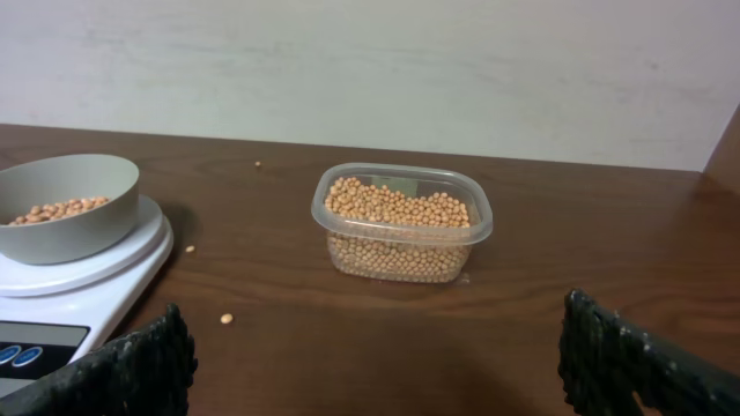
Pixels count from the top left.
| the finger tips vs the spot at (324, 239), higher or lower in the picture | lower |
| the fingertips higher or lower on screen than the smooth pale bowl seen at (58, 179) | lower |
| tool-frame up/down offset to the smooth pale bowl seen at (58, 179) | 4.7 centimeters down |
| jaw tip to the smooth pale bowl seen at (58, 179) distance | 37.7 centimeters |
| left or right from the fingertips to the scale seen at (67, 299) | left |
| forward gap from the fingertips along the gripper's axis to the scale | 15.1 centimeters |
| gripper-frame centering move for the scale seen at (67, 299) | 22.5 centimeters left, then 10.9 centimeters down |
